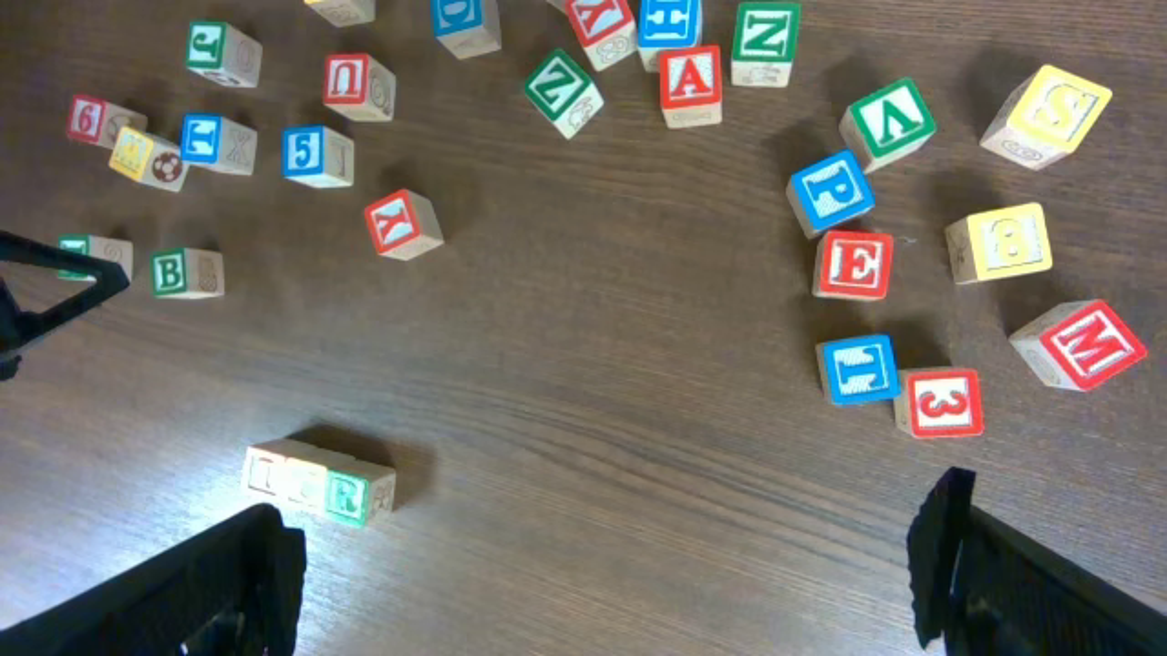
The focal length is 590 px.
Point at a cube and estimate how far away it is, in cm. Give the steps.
Location: (690, 77)
Opposite edges: (691, 48), (691, 126)
Size in the image = 126 - 48 = 78 px
Actual size ~ 3.9 cm
Depth = focal length * actual size / size in the image = 590 * 3.9 / 78 = 29.5 cm
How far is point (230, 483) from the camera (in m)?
0.410
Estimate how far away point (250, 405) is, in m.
0.405
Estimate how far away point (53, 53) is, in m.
0.452
